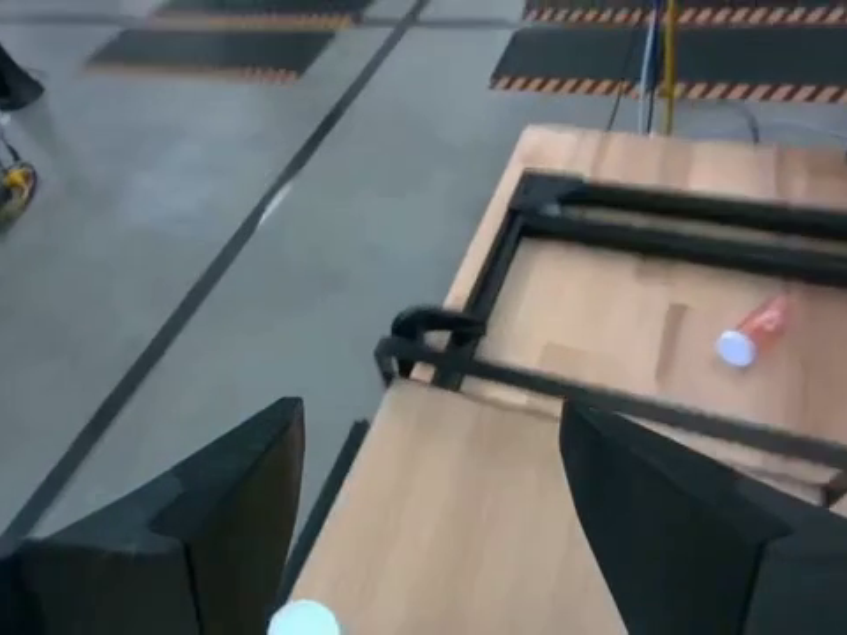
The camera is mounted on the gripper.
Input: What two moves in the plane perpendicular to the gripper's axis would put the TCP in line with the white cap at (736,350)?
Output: 26.0 cm right; 11.2 cm down
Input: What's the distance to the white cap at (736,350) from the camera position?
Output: 43.4 cm
